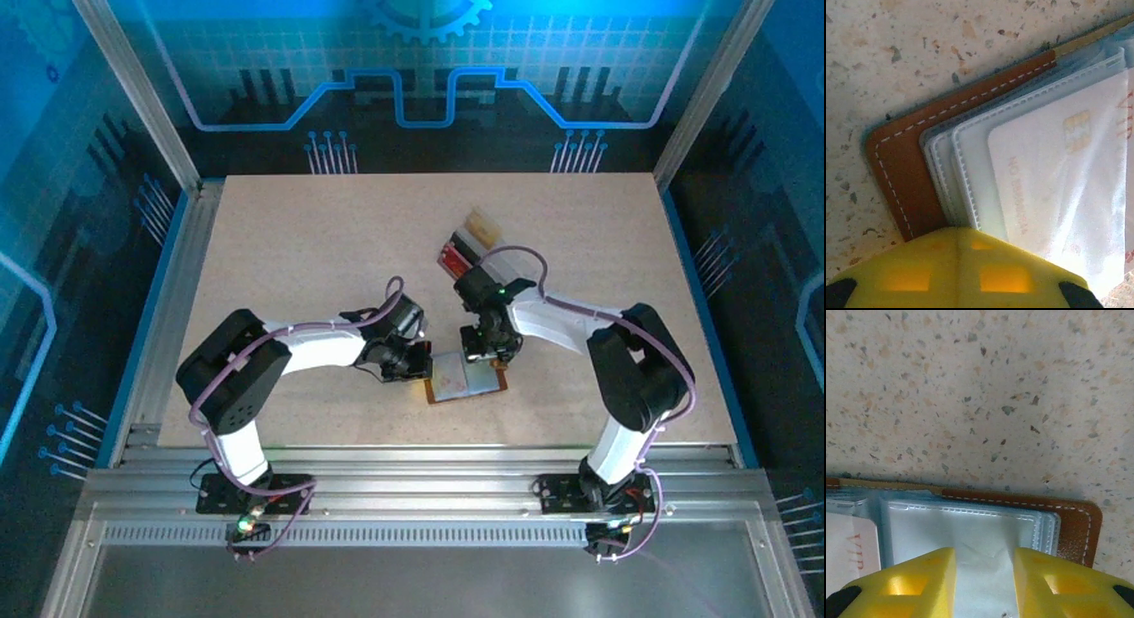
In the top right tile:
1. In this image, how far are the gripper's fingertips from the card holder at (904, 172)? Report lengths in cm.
It's 3.0 centimeters.
